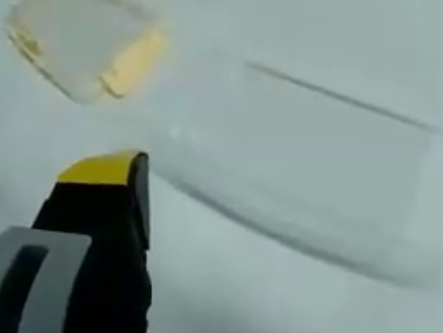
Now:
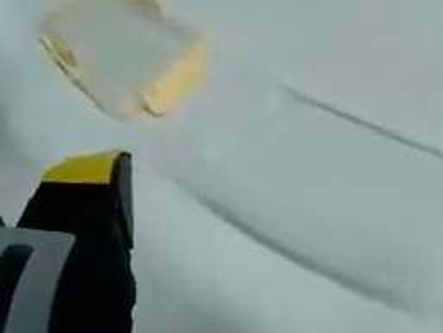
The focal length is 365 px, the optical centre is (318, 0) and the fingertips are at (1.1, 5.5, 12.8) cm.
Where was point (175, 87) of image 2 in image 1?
[136, 67]
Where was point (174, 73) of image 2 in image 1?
[135, 53]
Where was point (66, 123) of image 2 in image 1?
[33, 112]
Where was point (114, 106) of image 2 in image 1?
[78, 90]
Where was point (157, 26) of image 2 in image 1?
[119, 10]
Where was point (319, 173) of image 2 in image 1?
[289, 146]
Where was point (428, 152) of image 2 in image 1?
[401, 121]
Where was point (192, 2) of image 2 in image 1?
out of view
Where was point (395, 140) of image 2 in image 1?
[366, 110]
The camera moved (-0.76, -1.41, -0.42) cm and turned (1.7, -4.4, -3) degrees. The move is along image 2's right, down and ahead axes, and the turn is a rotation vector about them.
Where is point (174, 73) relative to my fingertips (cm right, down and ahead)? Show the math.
Match in image 1: (135, 53)
Lens distortion: too large to triangulate
Depth ≈ 26.7 cm
Right of the camera ≈ -11.3 cm
Down from the camera ≈ 5.7 cm
Offset = (right, down, depth) - fingertips = (-11.3, 5.7, 26.7) - (1.1, 5.5, 12.8) = (-12.4, 0.2, 13.9) cm
Between the fingers? no
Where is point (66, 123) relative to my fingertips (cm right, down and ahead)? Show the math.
Match in image 1: (33, 112)
Lens distortion: too large to triangulate
Depth ≈ 22.0 cm
Right of the camera ≈ -19.4 cm
Down from the camera ≈ 9.4 cm
Offset = (right, down, depth) - fingertips = (-19.4, 9.4, 22.0) - (1.1, 5.5, 12.8) = (-20.5, 3.9, 9.2) cm
Between the fingers? no
